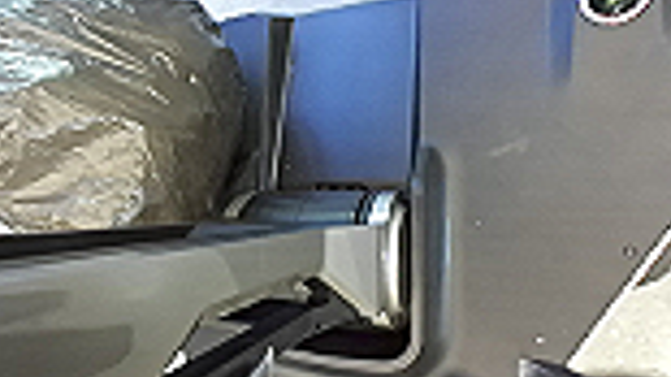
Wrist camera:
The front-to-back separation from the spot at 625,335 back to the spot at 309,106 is 129 millimetres.
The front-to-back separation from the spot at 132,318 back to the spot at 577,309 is 190 millimetres.
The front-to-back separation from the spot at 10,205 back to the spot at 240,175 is 191 millimetres.
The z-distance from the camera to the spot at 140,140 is 308 millimetres.
